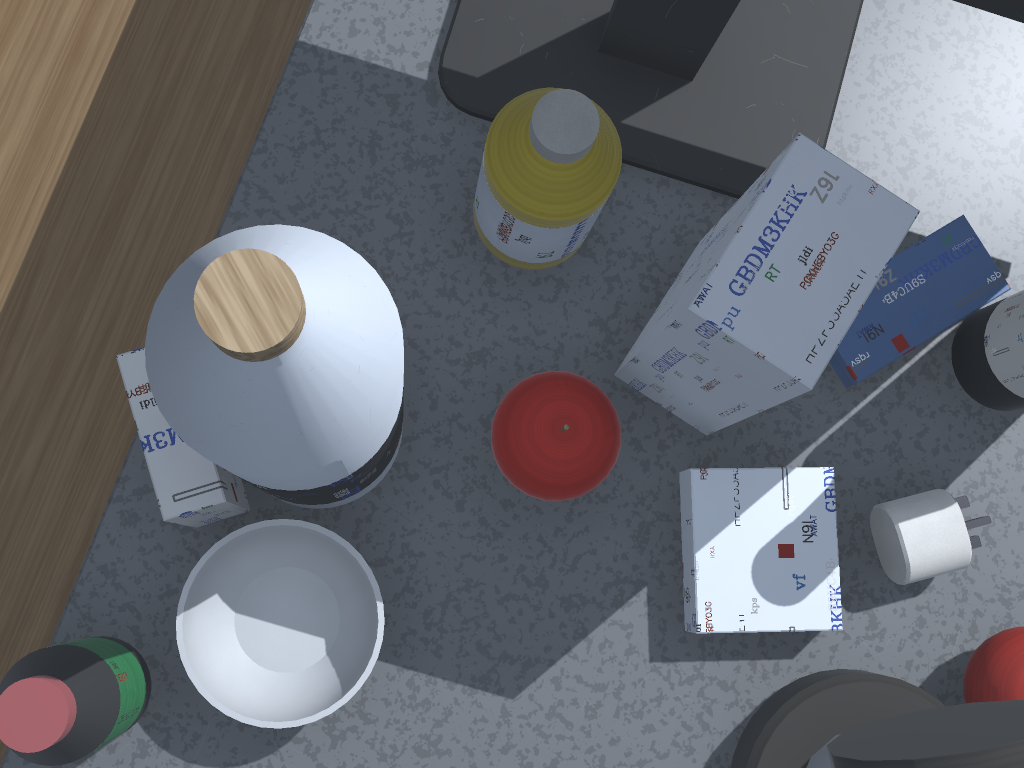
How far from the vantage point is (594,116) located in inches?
21.53

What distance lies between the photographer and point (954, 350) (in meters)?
0.690

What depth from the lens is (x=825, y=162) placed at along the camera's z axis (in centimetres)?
51.4

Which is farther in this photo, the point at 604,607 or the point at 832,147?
the point at 832,147

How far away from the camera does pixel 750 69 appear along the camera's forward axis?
2.286ft

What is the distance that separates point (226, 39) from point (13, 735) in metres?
0.970

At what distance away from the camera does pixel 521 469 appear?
61.3cm

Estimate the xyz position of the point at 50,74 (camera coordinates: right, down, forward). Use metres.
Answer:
(-0.341, -0.228, 0.918)

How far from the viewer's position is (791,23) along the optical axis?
70.3cm

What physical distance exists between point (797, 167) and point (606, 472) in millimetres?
187

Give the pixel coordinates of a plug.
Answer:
[924,535]

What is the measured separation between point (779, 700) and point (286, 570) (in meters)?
0.262

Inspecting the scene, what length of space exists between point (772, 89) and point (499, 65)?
154mm

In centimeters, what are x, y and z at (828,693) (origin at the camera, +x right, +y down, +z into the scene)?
(15.9, 15.5, 62.5)

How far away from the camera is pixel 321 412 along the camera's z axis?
0.401 metres

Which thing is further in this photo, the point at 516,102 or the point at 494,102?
the point at 494,102

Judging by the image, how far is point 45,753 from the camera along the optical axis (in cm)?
53.1
